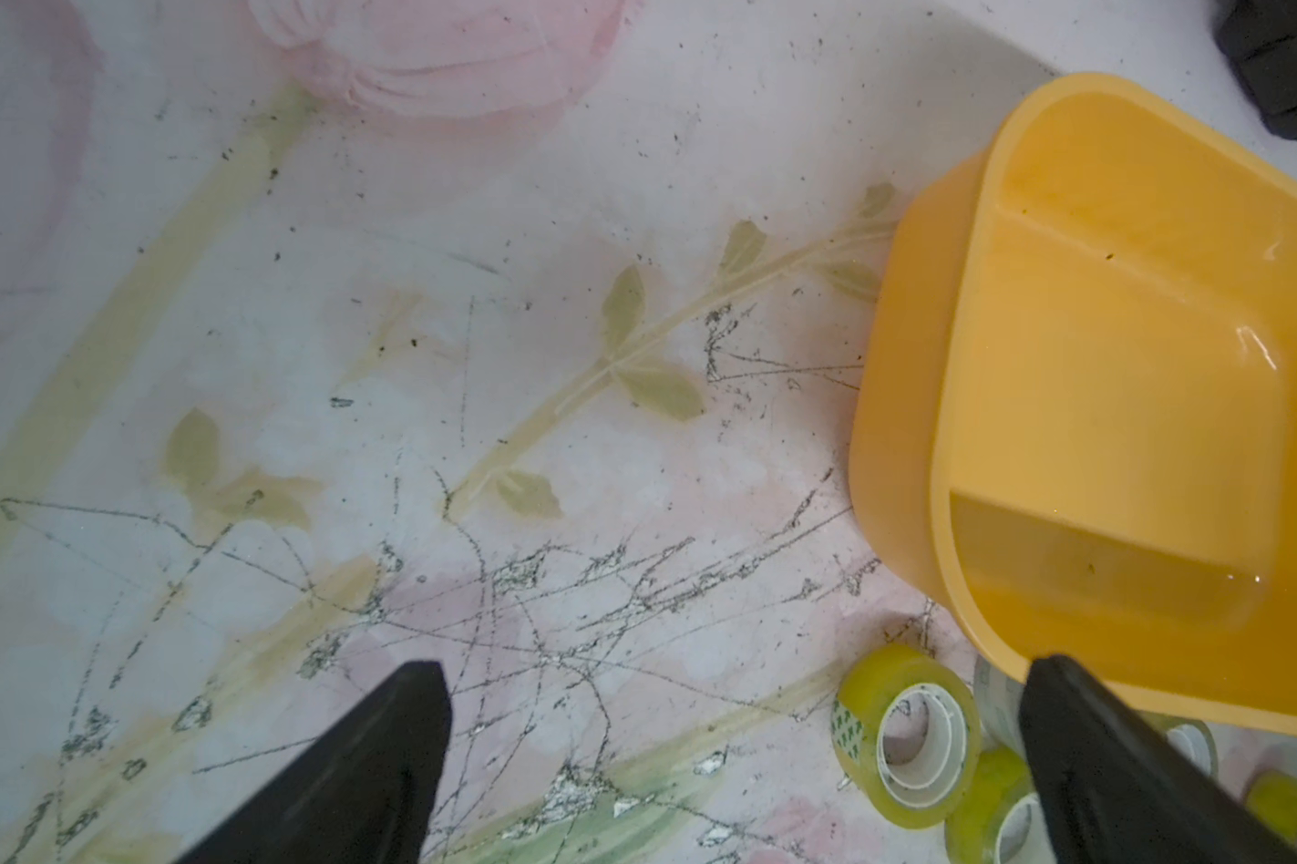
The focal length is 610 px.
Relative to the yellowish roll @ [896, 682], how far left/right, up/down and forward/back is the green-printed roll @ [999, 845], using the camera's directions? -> 3.7cm to the right; 5.5cm down; 0.7cm forward
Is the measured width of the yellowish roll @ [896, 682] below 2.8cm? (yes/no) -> no
